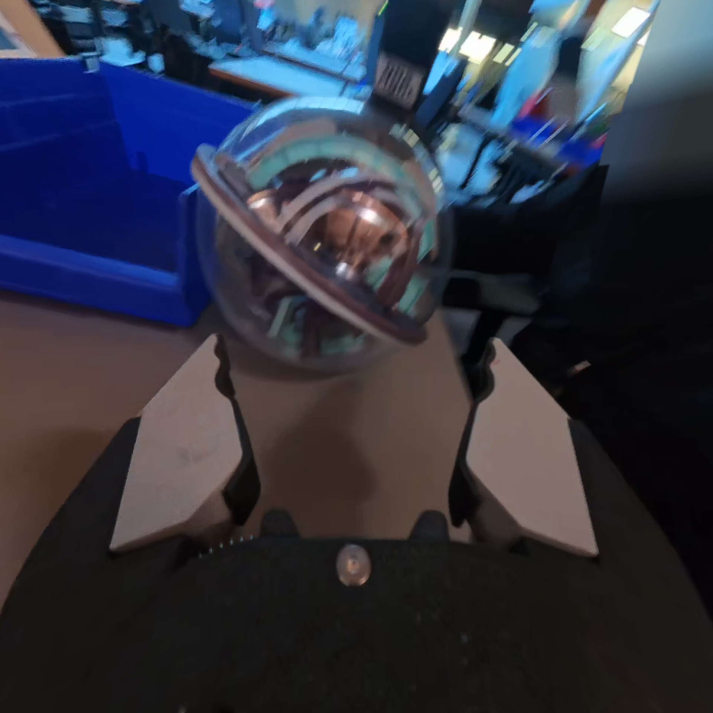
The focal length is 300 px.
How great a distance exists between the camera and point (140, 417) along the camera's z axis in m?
0.083

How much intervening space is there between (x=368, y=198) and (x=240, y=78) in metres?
1.776

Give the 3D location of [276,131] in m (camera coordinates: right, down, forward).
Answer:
(-0.036, -0.103, 0.137)

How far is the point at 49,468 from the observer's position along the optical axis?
0.147 meters

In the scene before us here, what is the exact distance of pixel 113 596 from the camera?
4.9cm

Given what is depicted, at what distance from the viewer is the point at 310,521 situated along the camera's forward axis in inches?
6.20

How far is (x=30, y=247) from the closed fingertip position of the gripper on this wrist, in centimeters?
19.8

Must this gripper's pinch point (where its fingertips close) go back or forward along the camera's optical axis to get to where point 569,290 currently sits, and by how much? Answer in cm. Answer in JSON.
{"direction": "forward", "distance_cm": 19.3}

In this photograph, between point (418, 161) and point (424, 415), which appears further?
point (424, 415)

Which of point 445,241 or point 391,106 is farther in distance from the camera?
point 391,106

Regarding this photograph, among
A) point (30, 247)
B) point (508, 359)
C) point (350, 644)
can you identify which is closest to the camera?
point (350, 644)

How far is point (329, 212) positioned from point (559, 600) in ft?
0.445

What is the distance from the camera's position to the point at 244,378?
0.209m

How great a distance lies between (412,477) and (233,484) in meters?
0.144

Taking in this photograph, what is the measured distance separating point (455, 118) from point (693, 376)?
550.8 cm

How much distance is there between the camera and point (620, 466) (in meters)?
0.268

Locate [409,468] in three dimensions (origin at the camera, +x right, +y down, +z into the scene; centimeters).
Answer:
(3.3, 7.2, 19.1)

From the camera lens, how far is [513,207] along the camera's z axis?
447 millimetres

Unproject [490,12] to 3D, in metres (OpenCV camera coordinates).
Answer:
(2.027, -5.204, 4.530)

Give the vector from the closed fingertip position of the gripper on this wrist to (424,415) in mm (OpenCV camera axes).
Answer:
(51, 59, 71)

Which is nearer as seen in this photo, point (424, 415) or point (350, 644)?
point (350, 644)

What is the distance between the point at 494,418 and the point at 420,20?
0.917 ft

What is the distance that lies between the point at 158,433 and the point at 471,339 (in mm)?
632

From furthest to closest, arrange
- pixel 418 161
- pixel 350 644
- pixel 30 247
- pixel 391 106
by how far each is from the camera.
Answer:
pixel 391 106 → pixel 30 247 → pixel 418 161 → pixel 350 644

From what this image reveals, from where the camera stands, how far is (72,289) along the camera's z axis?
7.35 inches

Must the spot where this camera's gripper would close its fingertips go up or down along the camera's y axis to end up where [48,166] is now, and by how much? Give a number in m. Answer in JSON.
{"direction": "up", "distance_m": 0.164}

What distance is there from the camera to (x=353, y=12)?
4659 mm
